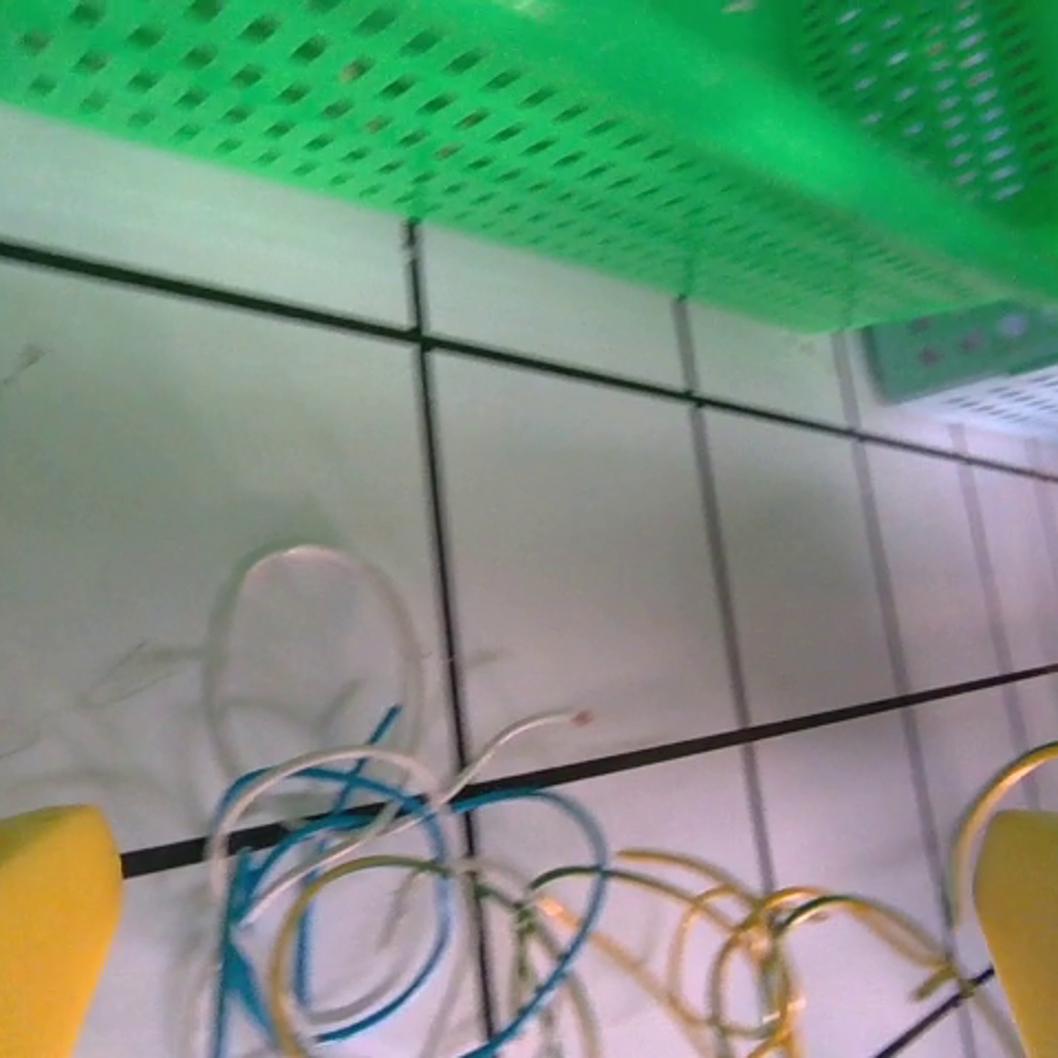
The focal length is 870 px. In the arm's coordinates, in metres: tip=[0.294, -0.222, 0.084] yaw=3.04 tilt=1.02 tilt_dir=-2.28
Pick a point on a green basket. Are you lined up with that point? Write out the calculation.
Green basket: at (803, 164)
Going straight down, the gripper lands at: (237, 836)
Error right in the picture ≈ 0.032 m
Error up in the picture ≈ 0.095 m
Picture right, in the arm's axes = (cos(yaw), sin(yaw)) = (cos(3.04), sin(3.04)) = (-0.995, 0.101)
Picture up, in the arm's axes = (-sin(yaw), cos(yaw)) = (-0.101, -0.995)
Move = error right × picture right + error up × picture up = 0.032 × (-0.995, 0.101) + 0.095 × (-0.101, -0.995) = (-0.041, -0.091) m
Goal = tip + move = (0.294, -0.222) + (-0.041, -0.091) = (0.253, -0.313) m
Length of the move = √((-0.041)² + (-0.091)²) = 0.100 m
Lined up (within 0.02 m)? 0.100 ≥ 0.02, so no
